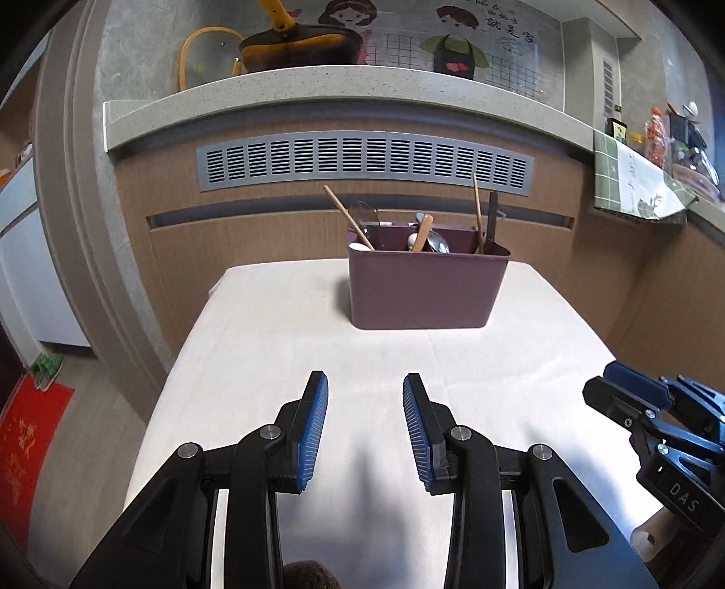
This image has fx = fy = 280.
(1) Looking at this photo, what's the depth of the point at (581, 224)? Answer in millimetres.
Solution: about 467 millimetres
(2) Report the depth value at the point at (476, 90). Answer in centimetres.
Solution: about 30.8 centimetres
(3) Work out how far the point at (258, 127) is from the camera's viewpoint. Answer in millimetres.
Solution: about 346 millimetres
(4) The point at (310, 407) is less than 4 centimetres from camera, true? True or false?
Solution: false
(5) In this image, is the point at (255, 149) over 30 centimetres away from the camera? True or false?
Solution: true
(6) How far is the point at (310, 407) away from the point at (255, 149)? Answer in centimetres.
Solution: about 42.0 centimetres
